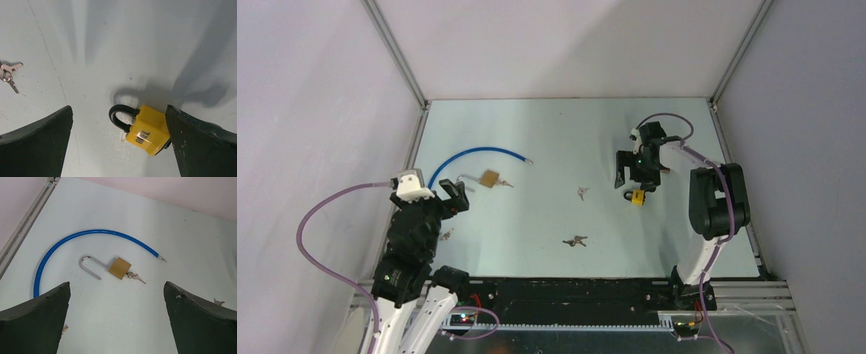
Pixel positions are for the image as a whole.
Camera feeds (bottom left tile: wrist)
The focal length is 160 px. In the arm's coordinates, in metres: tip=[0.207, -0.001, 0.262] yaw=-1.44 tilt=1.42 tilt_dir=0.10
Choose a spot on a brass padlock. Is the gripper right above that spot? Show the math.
Brass padlock: pixel (120, 268)
Spot straight below the gripper: (96, 330)
Error right in the picture ≈ 0.054 m
Error up in the picture ≈ 0.165 m
Picture right, in the arm's axes = (cos(yaw), sin(yaw)) = (cos(-1.44), sin(-1.44)) = (0.130, -0.991)
Picture up, in the arm's axes = (-sin(yaw), cos(yaw)) = (0.991, 0.130)
Move = error right × picture right + error up × picture up = 0.054 × (0.130, -0.991) + 0.165 × (0.991, 0.130) = (0.171, -0.032) m
Goal = tip + move = (0.207, -0.001) + (0.171, -0.032) = (0.378, -0.033) m
Distance to move = √(0.171² + (-0.032)²) = 0.174 m
Lined up (within 0.02 m)? 0.174 ≥ 0.02, so no
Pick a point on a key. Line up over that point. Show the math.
Key: pixel (136, 277)
Spot straight below the gripper: (96, 330)
Error right in the picture ≈ 0.104 m
Error up in the picture ≈ 0.148 m
Picture right, in the arm's axes = (cos(yaw), sin(yaw)) = (cos(-1.44), sin(-1.44)) = (0.130, -0.991)
Picture up, in the arm's axes = (-sin(yaw), cos(yaw)) = (0.991, 0.130)
Move = error right × picture right + error up × picture up = 0.104 × (0.130, -0.991) + 0.148 × (0.991, 0.130) = (0.160, -0.084) m
Goal = tip + move = (0.207, -0.001) + (0.160, -0.084) = (0.367, -0.085) m
Distance to move = √(0.160² + (-0.084)²) = 0.181 m
Lined up before moving (within 0.02 m)? 0.181 ≥ 0.02, so no
